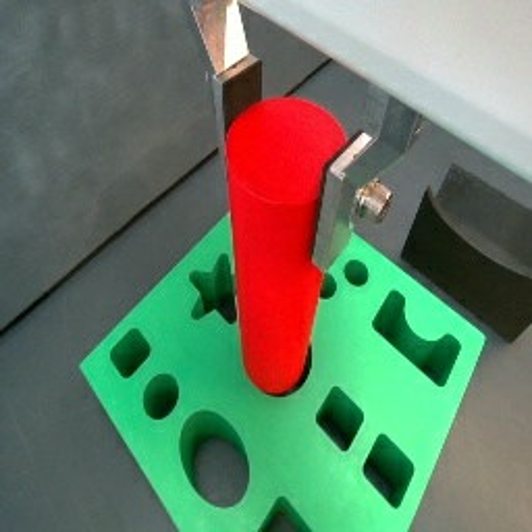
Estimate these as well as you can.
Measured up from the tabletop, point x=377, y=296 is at 48 mm.
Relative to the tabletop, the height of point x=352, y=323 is 49 mm.
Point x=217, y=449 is 0 mm above the tabletop.
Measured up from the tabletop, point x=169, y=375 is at 46 mm.
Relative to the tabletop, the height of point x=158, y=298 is 48 mm.
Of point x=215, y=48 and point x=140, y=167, point x=140, y=167 is lower.
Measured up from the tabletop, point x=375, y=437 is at 48 mm.
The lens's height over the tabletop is 280 mm.
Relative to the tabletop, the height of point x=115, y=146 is 53 mm.
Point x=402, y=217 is 0 mm above the tabletop.
